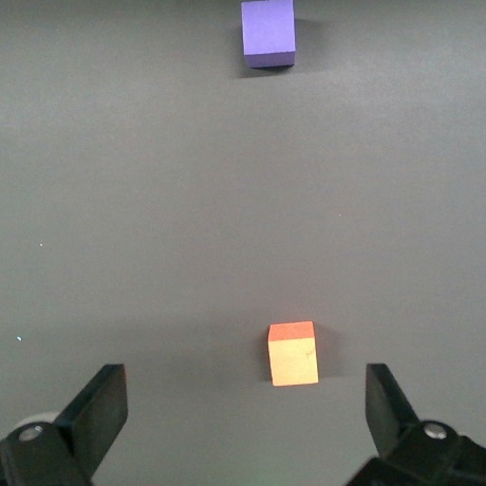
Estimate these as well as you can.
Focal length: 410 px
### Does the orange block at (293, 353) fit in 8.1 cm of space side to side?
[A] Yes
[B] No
[A] Yes

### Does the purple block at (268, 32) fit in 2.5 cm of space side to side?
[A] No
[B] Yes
[A] No

